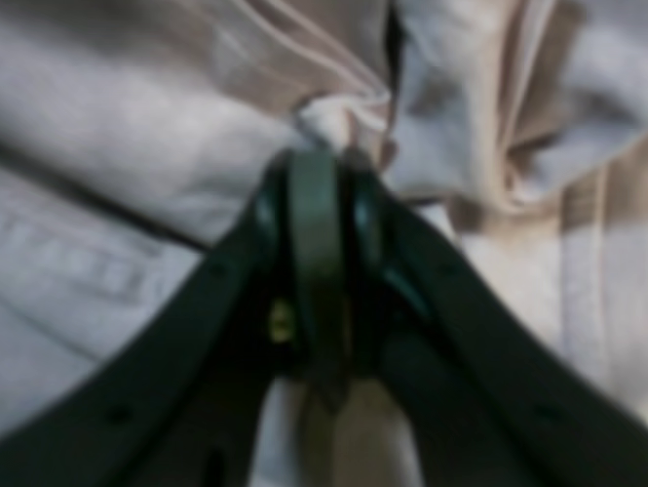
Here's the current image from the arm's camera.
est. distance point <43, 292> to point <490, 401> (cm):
10.5
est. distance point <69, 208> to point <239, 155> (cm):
4.4
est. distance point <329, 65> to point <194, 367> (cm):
7.0
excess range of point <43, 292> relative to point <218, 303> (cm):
4.7
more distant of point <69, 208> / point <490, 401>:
point <69, 208>
